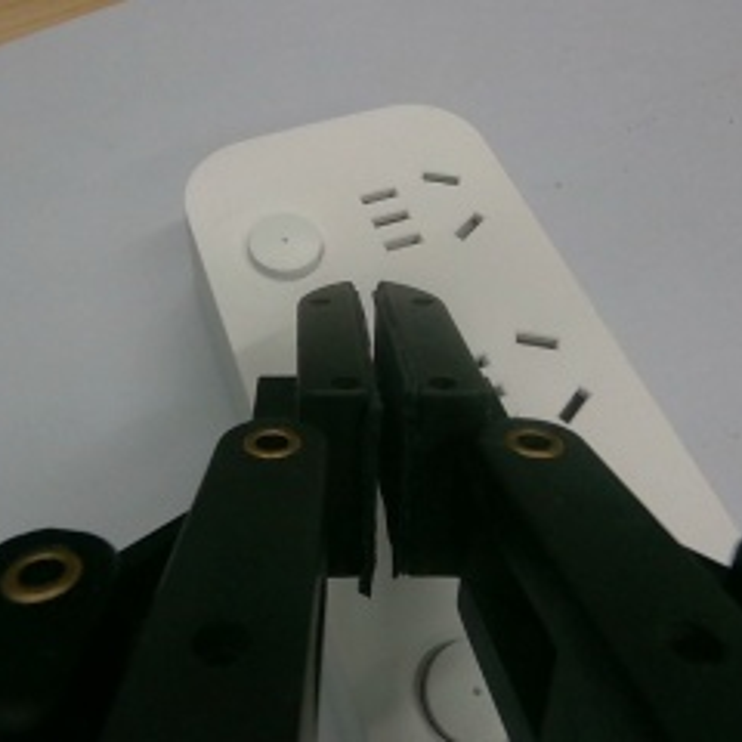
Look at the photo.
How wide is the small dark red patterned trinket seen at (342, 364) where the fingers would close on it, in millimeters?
Small dark red patterned trinket not found
